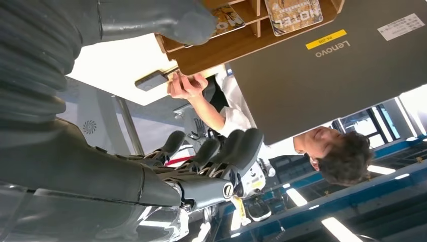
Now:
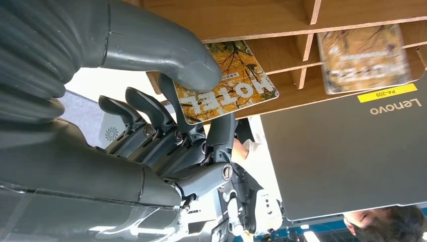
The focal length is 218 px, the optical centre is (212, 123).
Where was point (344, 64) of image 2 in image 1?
[282, 15]
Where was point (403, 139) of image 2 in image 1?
[339, 71]
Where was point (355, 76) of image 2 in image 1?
[290, 22]
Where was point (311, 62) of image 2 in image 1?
[262, 16]
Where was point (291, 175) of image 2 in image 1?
[265, 113]
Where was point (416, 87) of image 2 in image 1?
[345, 32]
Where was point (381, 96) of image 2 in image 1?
[322, 42]
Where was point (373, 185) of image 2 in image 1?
[323, 107]
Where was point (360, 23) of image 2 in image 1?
out of view
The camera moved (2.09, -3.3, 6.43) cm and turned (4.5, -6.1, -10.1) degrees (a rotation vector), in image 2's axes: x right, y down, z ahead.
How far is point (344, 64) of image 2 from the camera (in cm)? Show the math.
In image 1: (282, 15)
Lens distortion: small
With the camera's turn undone = (282, 15) rotated by (-4.5, 6.1, 10.1) degrees = (323, 47)
Shift in x = 323 - 344 = -21 px
Pixels from centre = 323 - 212 = 111 px
Depth = (focal length × move right - pixels from centre × move ahead) / shift = (218 × 2.09 - 111 × 6.43) / (-21) = (455.62 - 713.73) / (-21) = -258.11 / (-21) = 12.3 cm
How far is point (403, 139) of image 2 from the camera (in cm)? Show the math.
In image 1: (339, 71)
Lens distortion: small
With the camera's turn undone = (339, 71) rotated by (-4.5, 6.1, 10.1) degrees = (377, 112)
Shift in y = 112 - 139 = -27 px
Pixels from centre = 112 - 123 = -11 px
Depth = (focal length × move down - pixels from centre × move ahead) / shift = (218 × (-3.3) - (-11) × 6.43) / (-27) = (-719.4 - (-70.73)) / (-27) = -648.67 / (-27) = 24.0 cm
